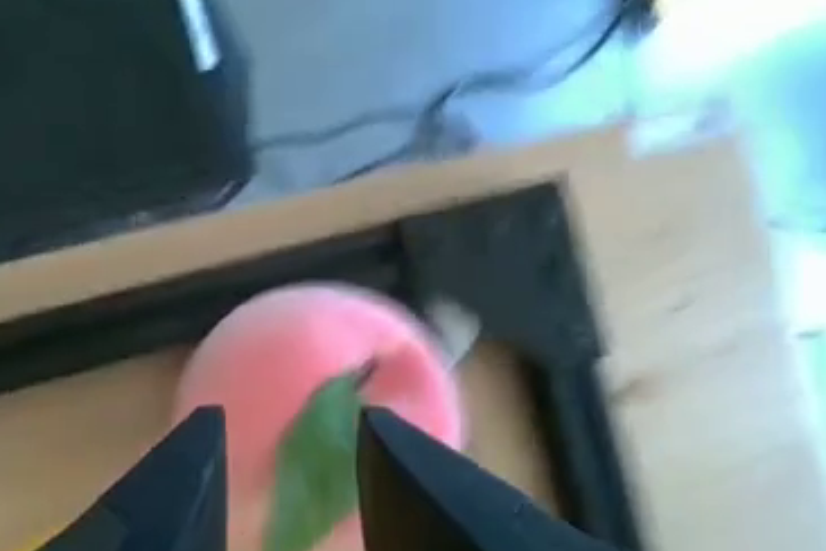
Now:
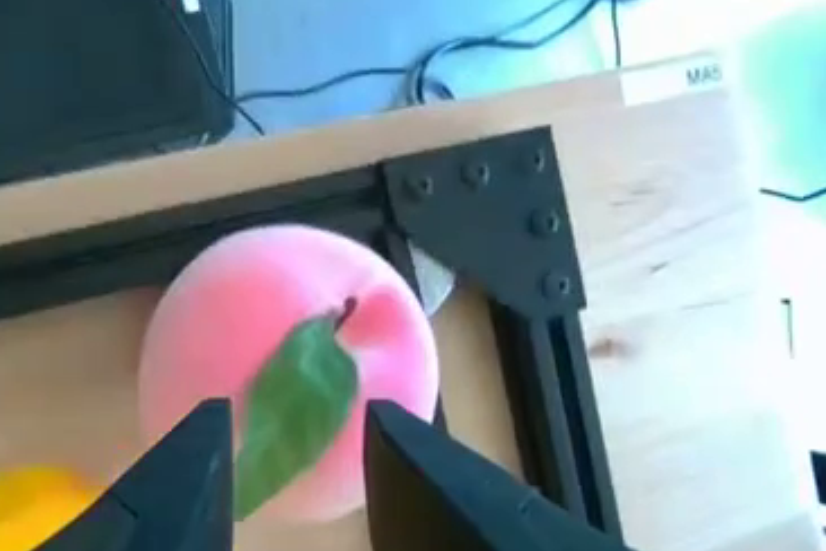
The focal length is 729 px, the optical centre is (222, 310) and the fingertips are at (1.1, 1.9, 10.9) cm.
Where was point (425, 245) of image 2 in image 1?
[447, 296]
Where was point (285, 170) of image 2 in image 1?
[307, 229]
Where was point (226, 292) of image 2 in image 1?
[253, 352]
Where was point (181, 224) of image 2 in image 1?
[210, 284]
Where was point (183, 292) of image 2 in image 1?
[212, 352]
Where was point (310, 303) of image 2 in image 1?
[334, 362]
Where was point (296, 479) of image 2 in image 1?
[325, 536]
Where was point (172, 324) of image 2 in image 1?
[202, 383]
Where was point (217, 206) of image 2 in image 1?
[245, 266]
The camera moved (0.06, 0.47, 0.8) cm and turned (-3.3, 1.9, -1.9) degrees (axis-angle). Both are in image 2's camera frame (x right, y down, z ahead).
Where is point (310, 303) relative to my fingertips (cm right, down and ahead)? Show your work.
Match in image 1: (334, 362)
Lens distortion: small
Corrected for the turn = (334, 362) rotated by (3.3, -1.9, 1.9) degrees = (308, 323)
Disparity in y = 323 - 303 = 20 px
Pixels from centre = 323 - 310 = 13 px
Depth = (focal length * move down - pixels from centre * move ahead) / disparity = (729 * 0.47 - 13 * 0.8) / 20 = (342.63 - 10.4) / 20 = 332.23 / 20 = 16.6 cm
Right of the camera = (x - centre x) * depth / focal length = (310 - 222) * 16.6 / 729 = 2.0 cm
Down from the camera = (y - centre y) * depth / focal length = (303 - 310) * 16.6 / 729 = -0.2 cm
From the fingertips = (right, down, depth) - fingertips = (2.0, -0.2, 16.6) - (1.1, 1.9, 10.9) = (0.9, -2.1, 5.7) cm
Between the fingers? no
